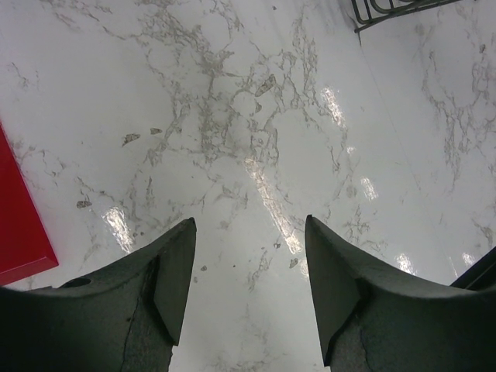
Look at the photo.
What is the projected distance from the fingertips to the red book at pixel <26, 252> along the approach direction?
0.9 in or so.

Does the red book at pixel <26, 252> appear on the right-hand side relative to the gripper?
no

